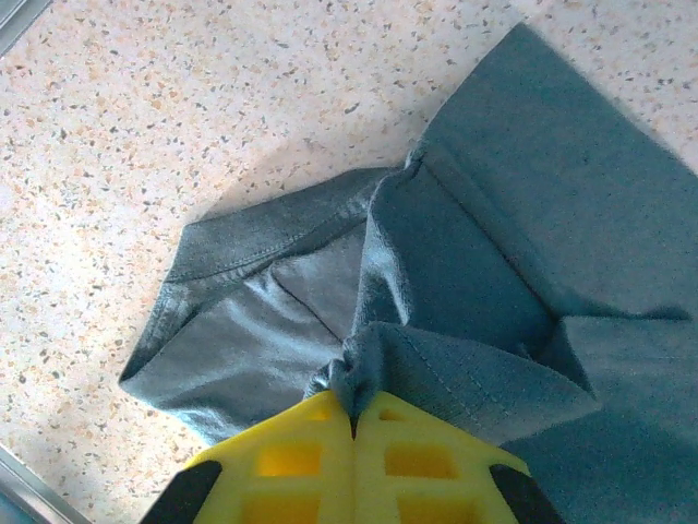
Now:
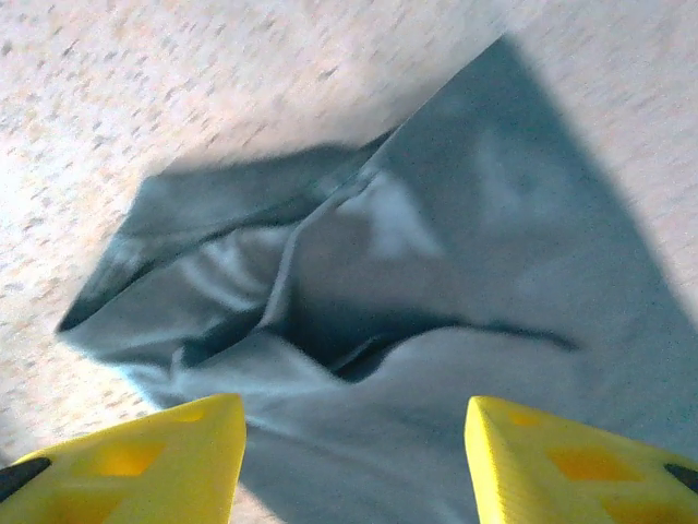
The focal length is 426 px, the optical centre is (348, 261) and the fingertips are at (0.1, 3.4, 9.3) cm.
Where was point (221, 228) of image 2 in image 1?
[259, 264]
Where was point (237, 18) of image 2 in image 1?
[260, 73]
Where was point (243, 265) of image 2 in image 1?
[282, 299]
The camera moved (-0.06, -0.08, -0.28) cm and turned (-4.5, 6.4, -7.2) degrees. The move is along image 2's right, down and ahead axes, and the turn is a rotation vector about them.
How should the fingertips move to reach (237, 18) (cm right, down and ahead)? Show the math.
Same point in image 1: (260, 73)
Lens distortion: small
Corrected for the turn = (260, 73) rotated by (4.5, -6.4, 7.2) degrees = (233, 12)
Shift in y = 12 - 18 = -6 px, too small to triangulate
Estimated depth: about 18.3 cm
Right of the camera: about -4.9 cm
Down from the camera: about -10.6 cm
Offset = (right, down, depth) - fingertips = (-4.9, -10.6, 18.3) - (0.1, 3.4, 9.3) = (-5.0, -14.0, 9.0) cm
Between the fingers? no
